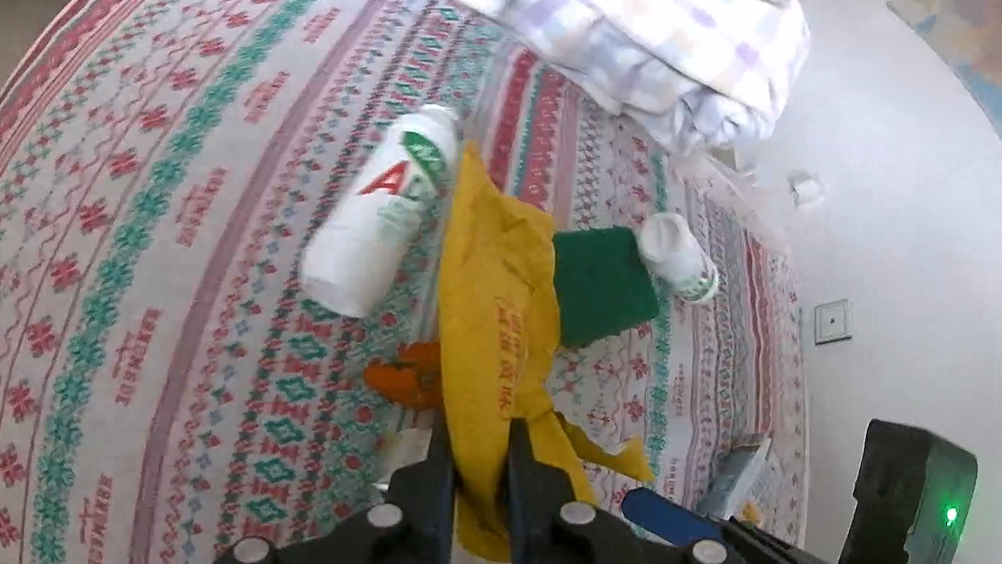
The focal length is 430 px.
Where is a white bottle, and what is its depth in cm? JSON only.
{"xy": [350, 262], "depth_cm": 15.1}
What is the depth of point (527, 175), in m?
0.256
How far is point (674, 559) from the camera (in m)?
0.067
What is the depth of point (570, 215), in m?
0.265
